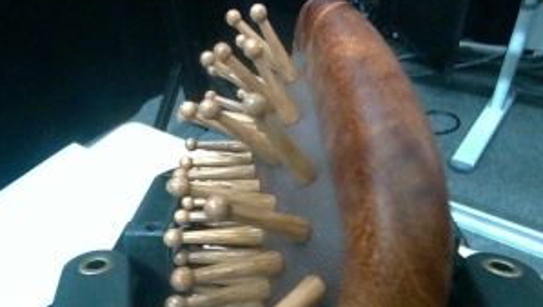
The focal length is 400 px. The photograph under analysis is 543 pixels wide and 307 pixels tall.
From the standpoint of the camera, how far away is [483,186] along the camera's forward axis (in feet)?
4.184

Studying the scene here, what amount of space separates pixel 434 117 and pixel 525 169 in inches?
14.37

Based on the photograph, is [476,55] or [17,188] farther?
[476,55]

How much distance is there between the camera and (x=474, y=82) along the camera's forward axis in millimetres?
1727

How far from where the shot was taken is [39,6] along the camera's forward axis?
1046 millimetres

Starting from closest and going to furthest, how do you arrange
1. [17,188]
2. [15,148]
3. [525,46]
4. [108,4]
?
[17,188], [15,148], [108,4], [525,46]

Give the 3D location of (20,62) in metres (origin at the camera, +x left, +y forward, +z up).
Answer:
(0.696, 1.046, 0.254)

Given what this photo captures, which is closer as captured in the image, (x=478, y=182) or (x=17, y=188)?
(x=17, y=188)

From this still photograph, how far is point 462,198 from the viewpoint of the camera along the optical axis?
124.6cm

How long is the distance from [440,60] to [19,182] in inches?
59.43

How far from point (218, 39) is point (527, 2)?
98.6 cm

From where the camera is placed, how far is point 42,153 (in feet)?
3.907

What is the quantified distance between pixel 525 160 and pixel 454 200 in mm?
301

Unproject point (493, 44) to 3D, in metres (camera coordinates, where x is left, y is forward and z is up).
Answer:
(-0.920, 1.772, 0.453)

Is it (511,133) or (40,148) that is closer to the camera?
(40,148)

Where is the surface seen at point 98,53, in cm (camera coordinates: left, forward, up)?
(56.4, 125.9, 32.7)

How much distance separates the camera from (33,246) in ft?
1.263

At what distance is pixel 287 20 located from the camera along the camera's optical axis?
1.412 meters

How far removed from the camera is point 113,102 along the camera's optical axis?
4.509 feet

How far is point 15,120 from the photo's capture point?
1.078m

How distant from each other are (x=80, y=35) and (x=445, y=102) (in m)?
1.356

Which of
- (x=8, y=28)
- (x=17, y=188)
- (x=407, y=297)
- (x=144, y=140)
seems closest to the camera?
(x=407, y=297)

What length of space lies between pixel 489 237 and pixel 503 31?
98.4cm
